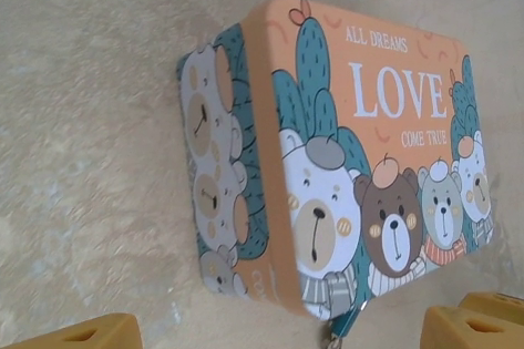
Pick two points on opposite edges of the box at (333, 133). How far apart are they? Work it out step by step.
Physical size ≈ 12.7 cm
Edge pixels: (318, 4), (354, 307)
Size in pixels = √((354 - 318)² + (307 - 4)²) = 305 px
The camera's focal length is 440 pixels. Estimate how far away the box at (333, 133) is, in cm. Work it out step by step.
Distance from the camera = focal length · physical size / size in pixels = 440 · 12.7 / 305 = 18.3 cm
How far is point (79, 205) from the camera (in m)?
0.181
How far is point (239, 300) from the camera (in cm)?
23.0
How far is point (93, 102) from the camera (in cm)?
18.9
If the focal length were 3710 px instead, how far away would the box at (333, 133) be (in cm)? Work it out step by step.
Distance from the camera = focal length · physical size / size in pixels = 3710 · 12.7 / 305 = 154.5 cm
